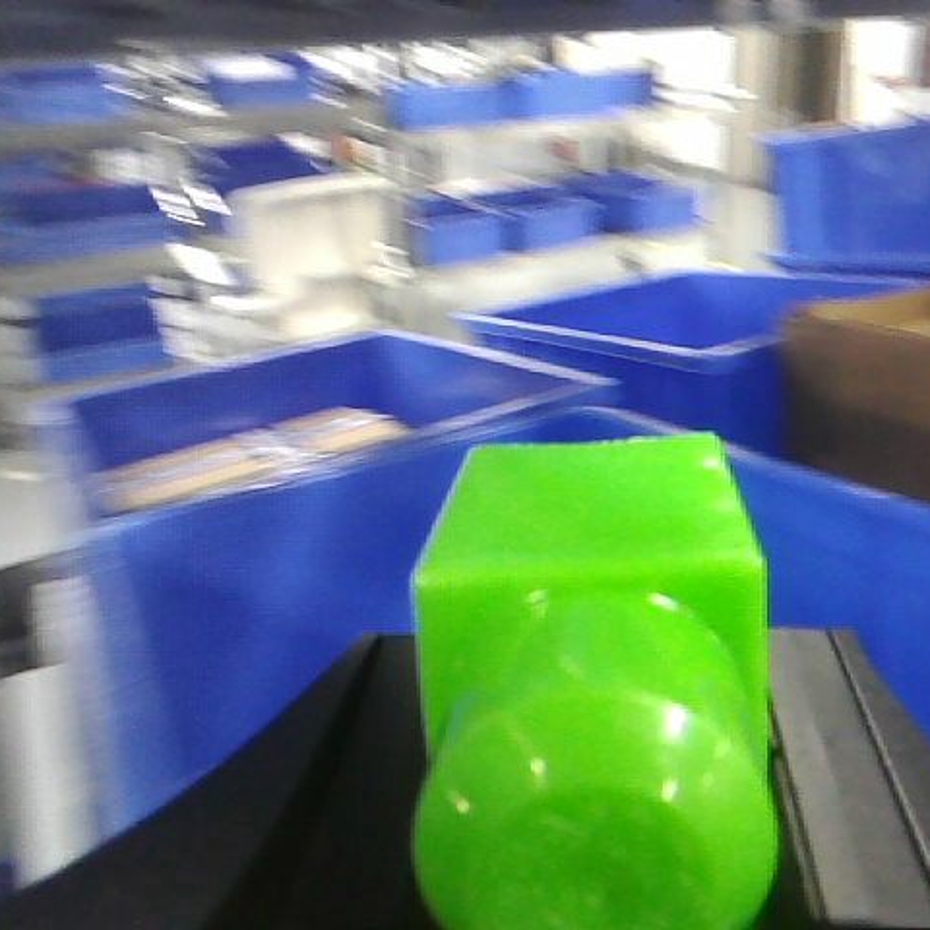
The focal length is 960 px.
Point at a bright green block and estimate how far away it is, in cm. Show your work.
Location: (591, 576)
Opposite edges: (423, 682), (766, 682)
Apparent span = 766 − 423 = 343 px
Physical span ≈ 3.0 cm
Distance = focal length × physical span / apparent span = 960 × 3.0 / 343 = 8.4 cm
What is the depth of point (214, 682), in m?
0.538
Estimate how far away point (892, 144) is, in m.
1.059
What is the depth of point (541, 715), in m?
0.074
